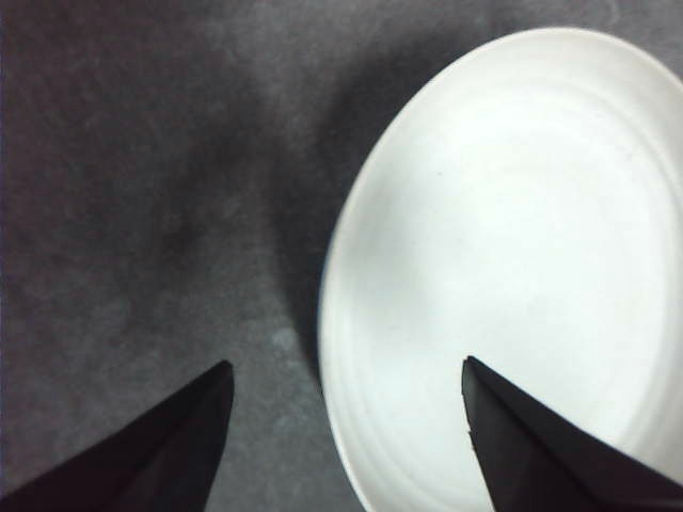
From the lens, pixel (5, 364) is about fifteen centimetres away.
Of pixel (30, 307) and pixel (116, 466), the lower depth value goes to pixel (116, 466).
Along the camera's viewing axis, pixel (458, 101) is nineteen centimetres out.
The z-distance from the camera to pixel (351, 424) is sixteen centimetres.
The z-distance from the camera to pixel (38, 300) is fifteen centimetres.
